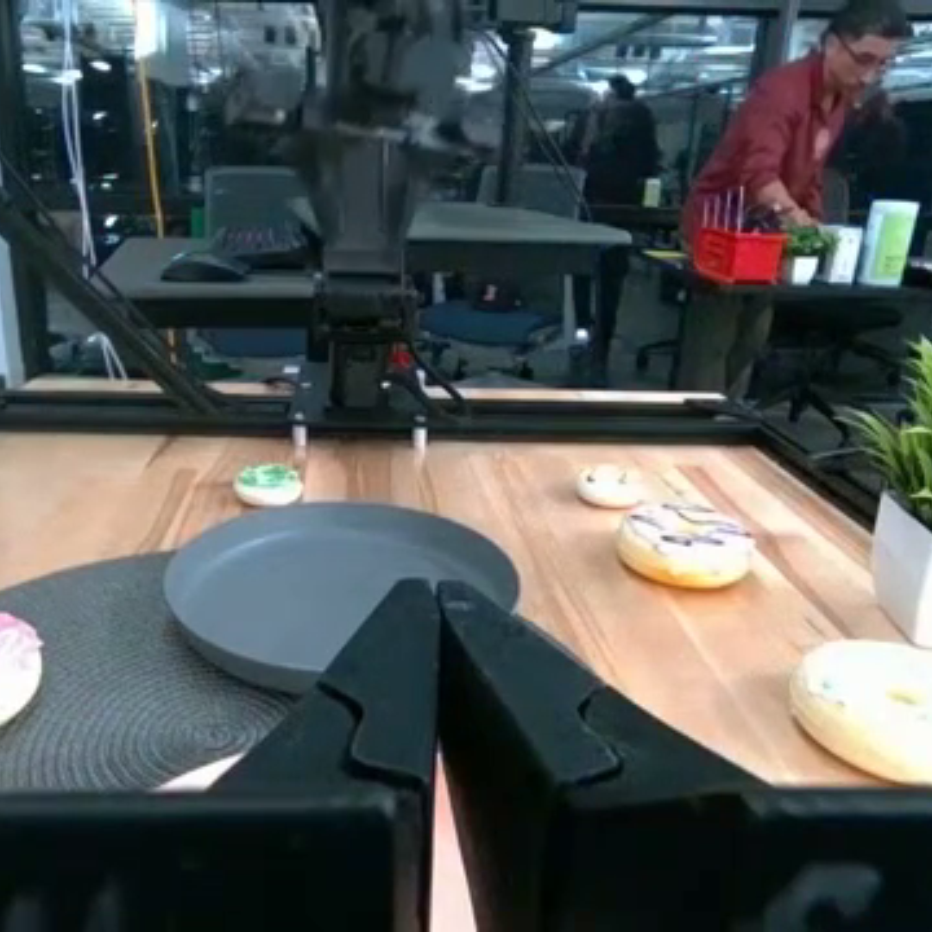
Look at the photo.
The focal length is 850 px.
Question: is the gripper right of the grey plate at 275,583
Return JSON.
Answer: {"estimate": true}

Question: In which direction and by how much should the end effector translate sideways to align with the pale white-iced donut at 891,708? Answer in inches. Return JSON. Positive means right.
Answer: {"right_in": 8.6}

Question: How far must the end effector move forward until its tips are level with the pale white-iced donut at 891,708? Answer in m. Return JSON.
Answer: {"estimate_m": 0.205}

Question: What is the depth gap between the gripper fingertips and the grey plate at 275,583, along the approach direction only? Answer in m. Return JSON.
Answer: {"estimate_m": 0.337}

